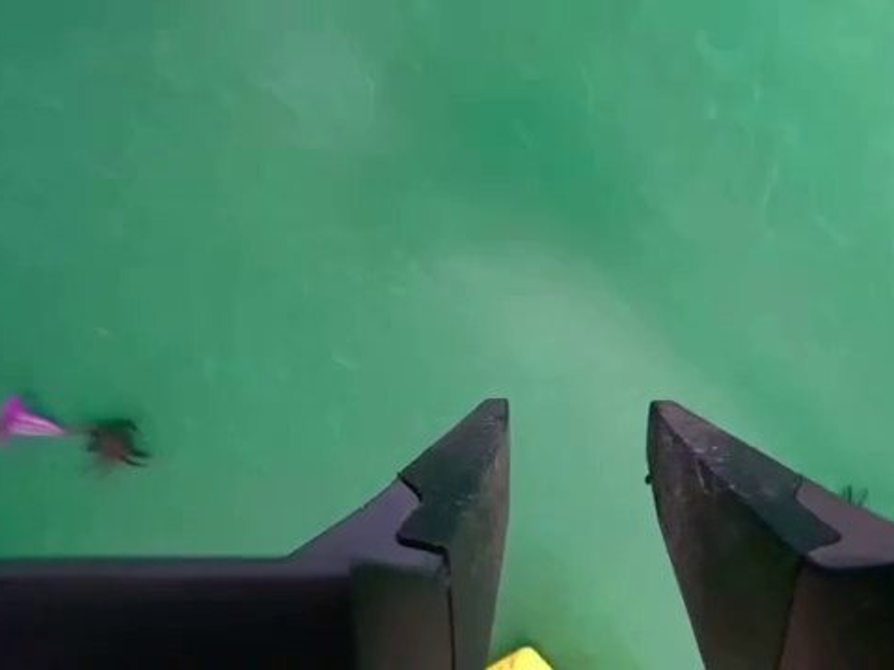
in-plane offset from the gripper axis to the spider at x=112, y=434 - 193 mm to the left / 74 mm down
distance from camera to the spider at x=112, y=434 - 256 mm
